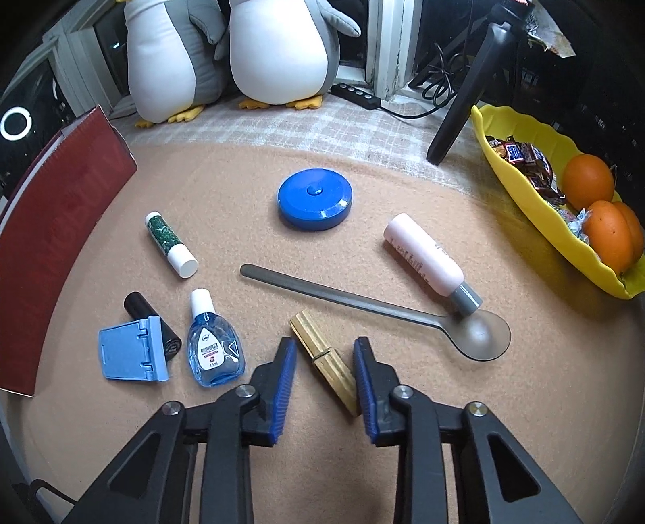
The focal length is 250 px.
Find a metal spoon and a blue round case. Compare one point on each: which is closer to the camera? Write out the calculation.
Metal spoon: pixel (364, 305), depth ≈ 13.4 cm
Blue round case: pixel (315, 198), depth ≈ 15.4 cm
Comparison: 13.4 < 15.4
Closer to the camera: metal spoon
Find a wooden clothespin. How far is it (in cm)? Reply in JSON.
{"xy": [323, 359], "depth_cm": 11.6}
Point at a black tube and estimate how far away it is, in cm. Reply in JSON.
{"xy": [139, 308], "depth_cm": 12.5}
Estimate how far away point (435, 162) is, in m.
0.186
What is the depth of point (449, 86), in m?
0.165
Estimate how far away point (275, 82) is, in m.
0.196
